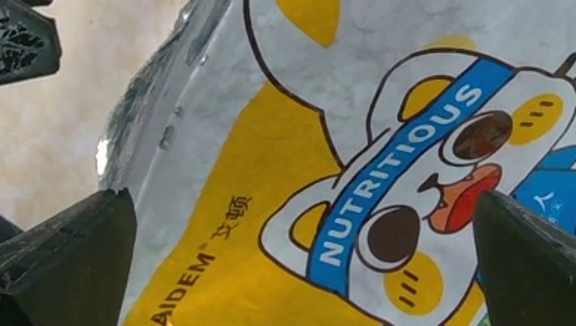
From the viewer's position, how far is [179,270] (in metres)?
0.193

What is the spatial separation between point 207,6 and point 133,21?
0.369m

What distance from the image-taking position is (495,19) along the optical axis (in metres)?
0.180

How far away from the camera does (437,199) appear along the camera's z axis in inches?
8.84

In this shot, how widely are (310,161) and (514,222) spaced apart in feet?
0.257

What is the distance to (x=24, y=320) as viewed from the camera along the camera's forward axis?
9.8 cm

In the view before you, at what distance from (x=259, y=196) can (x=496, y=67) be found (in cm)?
8.2

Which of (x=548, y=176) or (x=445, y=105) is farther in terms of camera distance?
(x=548, y=176)

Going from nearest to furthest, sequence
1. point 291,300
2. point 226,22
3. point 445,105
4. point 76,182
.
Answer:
1. point 226,22
2. point 445,105
3. point 291,300
4. point 76,182

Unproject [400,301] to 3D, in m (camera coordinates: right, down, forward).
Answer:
(0.040, 0.048, 0.227)

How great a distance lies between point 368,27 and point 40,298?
10.3 centimetres

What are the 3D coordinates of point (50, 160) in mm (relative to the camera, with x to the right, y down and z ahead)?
(-193, -3, 532)

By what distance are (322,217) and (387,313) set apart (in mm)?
45

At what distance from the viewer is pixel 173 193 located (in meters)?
0.170

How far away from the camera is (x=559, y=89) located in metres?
0.206

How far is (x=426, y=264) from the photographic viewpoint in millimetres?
233

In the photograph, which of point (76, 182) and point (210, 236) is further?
point (76, 182)

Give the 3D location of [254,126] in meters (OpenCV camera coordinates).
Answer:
(-0.009, -0.010, 0.170)

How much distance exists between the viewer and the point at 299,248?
0.699 feet

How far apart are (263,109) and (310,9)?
0.029 m

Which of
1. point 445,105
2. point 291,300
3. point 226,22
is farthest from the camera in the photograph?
point 291,300

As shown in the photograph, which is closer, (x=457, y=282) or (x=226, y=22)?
(x=226, y=22)

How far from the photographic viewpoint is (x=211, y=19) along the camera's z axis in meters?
0.145
